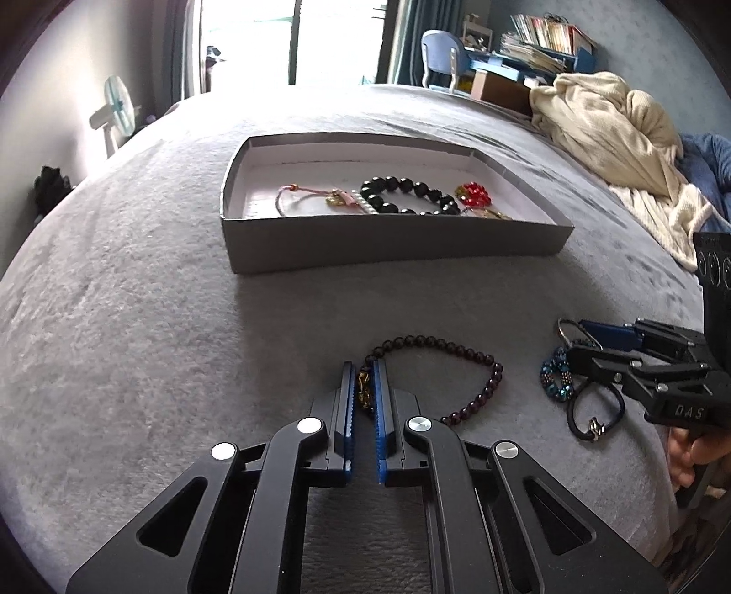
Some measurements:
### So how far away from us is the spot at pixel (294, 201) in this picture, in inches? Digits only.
8.6

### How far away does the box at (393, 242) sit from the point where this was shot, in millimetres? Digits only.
167

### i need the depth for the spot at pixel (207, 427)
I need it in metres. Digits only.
0.092

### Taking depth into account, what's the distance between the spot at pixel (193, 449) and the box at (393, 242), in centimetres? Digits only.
15.1

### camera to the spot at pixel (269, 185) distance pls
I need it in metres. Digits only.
0.235

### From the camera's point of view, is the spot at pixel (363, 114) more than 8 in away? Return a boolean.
True

